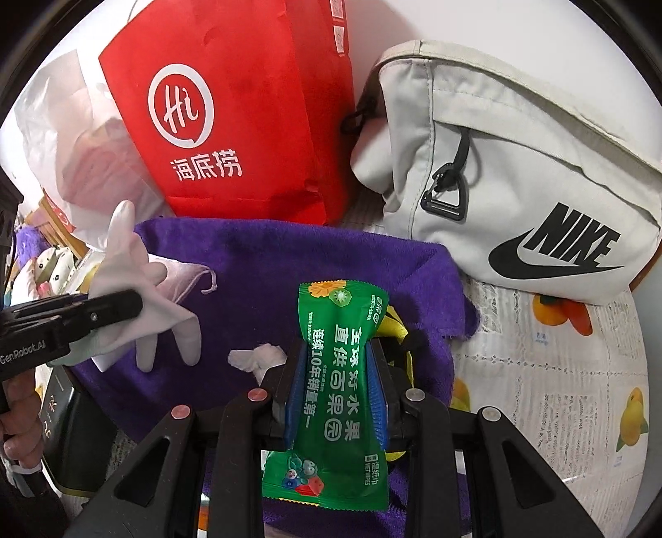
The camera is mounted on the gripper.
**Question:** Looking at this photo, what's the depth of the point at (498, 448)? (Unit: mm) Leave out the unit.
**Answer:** 50

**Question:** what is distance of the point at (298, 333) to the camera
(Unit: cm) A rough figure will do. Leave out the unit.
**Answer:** 19

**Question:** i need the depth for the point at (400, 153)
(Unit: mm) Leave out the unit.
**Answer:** 169

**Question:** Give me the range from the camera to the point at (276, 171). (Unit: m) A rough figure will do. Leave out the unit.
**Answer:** 0.19

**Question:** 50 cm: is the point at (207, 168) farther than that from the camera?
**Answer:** no

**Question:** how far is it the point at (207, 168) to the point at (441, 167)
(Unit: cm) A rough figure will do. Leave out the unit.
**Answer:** 20

